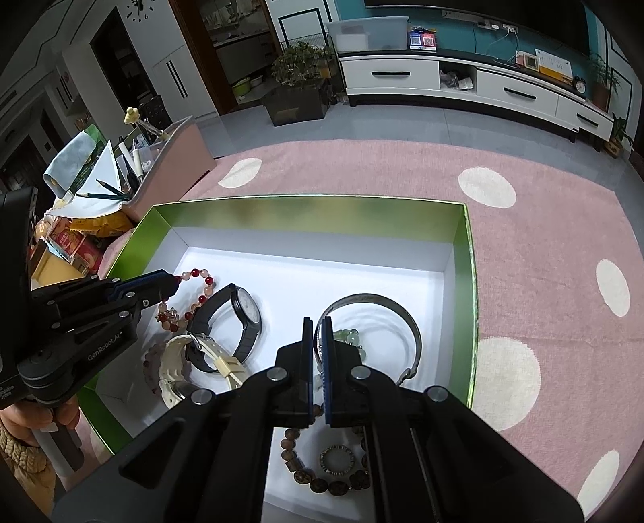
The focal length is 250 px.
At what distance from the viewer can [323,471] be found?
114 mm

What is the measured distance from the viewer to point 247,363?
172 mm

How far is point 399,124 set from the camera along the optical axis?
1.180m

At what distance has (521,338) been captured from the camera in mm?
129

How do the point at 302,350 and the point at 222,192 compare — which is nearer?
the point at 302,350

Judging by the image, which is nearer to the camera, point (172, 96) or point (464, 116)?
point (464, 116)

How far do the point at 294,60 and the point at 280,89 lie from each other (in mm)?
243

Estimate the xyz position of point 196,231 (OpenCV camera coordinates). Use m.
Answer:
(-0.123, -0.030, 0.228)

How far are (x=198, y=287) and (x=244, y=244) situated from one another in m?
0.066

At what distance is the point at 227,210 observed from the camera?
0.606 ft

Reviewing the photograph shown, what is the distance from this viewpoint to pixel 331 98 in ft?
4.741

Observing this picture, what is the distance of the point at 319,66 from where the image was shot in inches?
51.79

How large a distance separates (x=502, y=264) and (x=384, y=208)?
122 millimetres

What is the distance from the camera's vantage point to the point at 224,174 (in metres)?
0.347

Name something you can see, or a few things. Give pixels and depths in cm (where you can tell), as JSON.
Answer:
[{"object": "cream watch", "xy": [177, 370], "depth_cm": 15.3}, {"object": "black watch", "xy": [245, 310], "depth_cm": 16.6}, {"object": "silver bangle", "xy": [375, 299]}, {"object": "brown wooden bead bracelet", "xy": [321, 483]}]

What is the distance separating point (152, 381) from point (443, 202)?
271 mm

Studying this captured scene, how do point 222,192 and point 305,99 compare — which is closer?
point 222,192

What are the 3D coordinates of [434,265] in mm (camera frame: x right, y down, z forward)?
(86, 3, 170)
